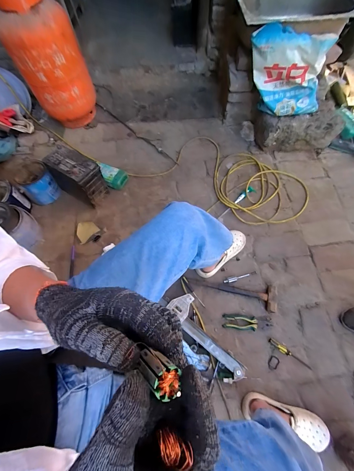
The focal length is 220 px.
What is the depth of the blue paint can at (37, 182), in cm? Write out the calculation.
Endpoints: (21, 164), (54, 202)
Actual size: about 24.7 cm
Size in the image = sqrt((54 - 21)^2 + (202 - 164)^2) = 50 px
Distance from the camera = focal length * actual size / size in the image = 220 * 24.7 / 50 = 108.7 cm
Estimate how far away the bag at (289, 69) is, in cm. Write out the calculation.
Endpoints: (279, 23), (279, 116)
Actual size: about 40.9 cm
Size in the image = 116 - 23 = 93 px
Distance from the camera = focal length * actual size / size in the image = 220 * 40.9 / 93 = 96.8 cm
